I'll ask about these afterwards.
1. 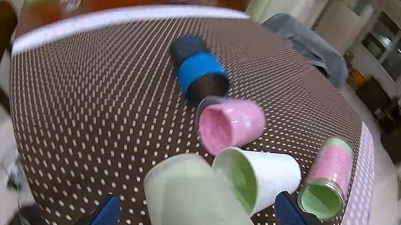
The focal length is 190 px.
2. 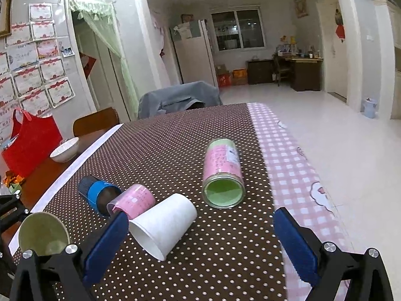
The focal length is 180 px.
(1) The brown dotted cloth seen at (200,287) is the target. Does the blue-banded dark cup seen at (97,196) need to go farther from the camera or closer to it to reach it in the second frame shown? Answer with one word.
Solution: Closer.
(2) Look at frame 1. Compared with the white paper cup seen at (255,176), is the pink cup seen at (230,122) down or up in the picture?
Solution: Up.
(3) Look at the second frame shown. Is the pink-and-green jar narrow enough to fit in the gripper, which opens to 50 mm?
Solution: No.
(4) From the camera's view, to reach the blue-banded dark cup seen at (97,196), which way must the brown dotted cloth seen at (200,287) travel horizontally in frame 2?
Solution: Left.
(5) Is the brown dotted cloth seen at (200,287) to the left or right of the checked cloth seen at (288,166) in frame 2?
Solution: Left.
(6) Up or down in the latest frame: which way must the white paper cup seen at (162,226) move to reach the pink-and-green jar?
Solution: Up.
